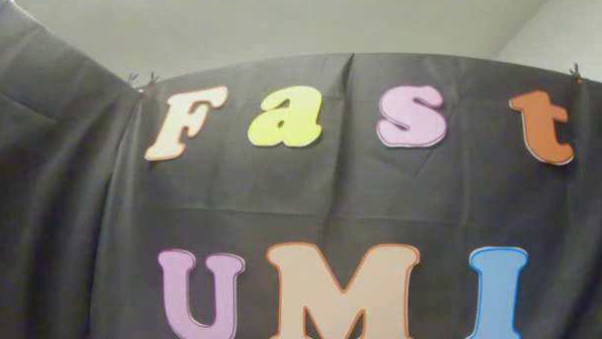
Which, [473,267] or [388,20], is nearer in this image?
[473,267]

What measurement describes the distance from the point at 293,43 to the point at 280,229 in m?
1.92

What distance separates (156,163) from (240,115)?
0.32 metres

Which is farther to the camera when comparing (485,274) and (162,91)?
(162,91)

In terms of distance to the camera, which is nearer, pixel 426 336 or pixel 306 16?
pixel 426 336

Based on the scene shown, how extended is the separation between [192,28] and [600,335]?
9.207ft

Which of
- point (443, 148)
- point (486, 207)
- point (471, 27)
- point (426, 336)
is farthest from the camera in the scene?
point (471, 27)

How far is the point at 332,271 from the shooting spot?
72.1 centimetres

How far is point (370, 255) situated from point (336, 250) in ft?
0.28

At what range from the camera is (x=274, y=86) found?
3.325 feet

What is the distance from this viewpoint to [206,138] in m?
0.98

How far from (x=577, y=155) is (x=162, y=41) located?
258.3 cm

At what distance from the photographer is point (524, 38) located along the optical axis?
5.099 feet

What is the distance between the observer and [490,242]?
65.4cm

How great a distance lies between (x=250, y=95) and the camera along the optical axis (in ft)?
3.34

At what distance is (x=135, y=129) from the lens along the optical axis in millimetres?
1038

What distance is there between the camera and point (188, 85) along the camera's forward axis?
109.9cm

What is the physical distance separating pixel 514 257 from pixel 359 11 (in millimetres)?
1960

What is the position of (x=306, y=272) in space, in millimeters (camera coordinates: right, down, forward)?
(9, 281, 733)

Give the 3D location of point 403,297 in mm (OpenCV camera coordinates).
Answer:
(234, 334, 654)

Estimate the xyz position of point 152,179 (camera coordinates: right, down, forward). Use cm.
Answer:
(-48.5, 1.1, 96.2)

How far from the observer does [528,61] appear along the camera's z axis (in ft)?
4.87

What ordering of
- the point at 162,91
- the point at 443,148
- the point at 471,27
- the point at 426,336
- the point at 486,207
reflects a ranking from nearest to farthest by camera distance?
the point at 426,336 → the point at 486,207 → the point at 443,148 → the point at 162,91 → the point at 471,27
